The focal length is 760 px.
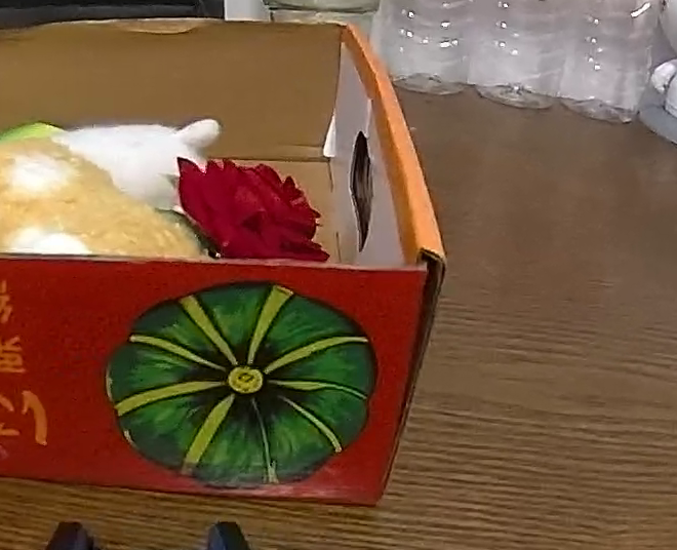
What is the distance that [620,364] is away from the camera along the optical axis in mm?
256

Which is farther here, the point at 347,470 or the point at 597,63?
the point at 597,63

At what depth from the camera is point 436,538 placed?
0.601 ft

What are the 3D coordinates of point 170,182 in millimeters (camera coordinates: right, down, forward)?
(-56, -32, 252)

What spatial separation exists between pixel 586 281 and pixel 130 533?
0.698 ft

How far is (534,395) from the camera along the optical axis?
0.237m

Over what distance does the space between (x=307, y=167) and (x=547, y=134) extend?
18.2 centimetres

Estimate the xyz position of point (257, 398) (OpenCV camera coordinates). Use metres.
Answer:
(-0.018, 0.027, 0.166)

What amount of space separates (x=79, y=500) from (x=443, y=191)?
0.242m

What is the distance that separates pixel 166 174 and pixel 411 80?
29.6 cm

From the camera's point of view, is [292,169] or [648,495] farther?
[292,169]

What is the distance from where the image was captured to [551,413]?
23.1cm

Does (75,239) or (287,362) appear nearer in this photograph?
(287,362)

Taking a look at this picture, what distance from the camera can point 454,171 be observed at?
1.282 ft

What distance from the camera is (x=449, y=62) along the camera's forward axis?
1.660ft

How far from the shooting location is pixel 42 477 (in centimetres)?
17.8

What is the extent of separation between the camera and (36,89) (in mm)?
339

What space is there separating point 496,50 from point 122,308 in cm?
41.5

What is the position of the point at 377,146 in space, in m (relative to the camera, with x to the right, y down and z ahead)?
(0.013, -0.041, 0.242)

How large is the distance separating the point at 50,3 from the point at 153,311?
0.345m

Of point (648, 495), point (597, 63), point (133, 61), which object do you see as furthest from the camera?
point (597, 63)

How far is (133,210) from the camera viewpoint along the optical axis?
0.206 m

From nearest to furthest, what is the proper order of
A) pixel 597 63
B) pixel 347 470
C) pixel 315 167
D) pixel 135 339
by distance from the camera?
pixel 135 339 → pixel 347 470 → pixel 315 167 → pixel 597 63
